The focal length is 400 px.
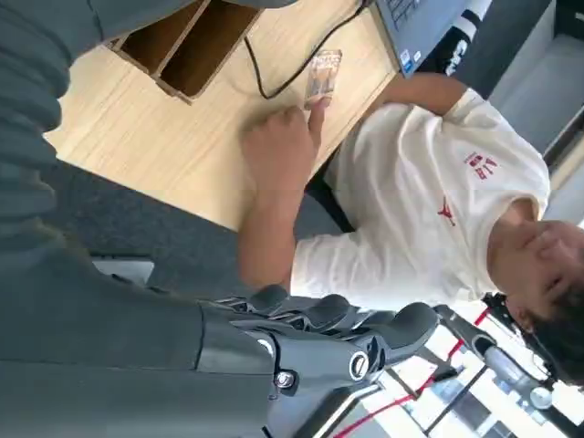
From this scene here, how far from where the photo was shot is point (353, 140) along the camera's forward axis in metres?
0.859

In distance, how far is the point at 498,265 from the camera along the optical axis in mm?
684

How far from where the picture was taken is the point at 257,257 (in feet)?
2.087

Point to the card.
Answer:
(324, 74)

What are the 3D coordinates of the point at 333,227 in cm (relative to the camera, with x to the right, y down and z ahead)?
(9.7, 2.0, 90.6)

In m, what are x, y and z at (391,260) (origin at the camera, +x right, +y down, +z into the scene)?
(0.190, 0.079, 0.736)

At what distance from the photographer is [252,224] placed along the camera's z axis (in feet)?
2.003

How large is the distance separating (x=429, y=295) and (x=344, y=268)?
0.175m

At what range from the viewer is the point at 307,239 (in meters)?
0.768

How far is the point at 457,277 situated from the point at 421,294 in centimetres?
7.7

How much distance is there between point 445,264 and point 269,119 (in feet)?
1.443

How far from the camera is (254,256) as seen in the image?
0.639 metres

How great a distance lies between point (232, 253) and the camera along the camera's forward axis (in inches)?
86.92

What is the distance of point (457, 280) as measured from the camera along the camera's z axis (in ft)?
2.420
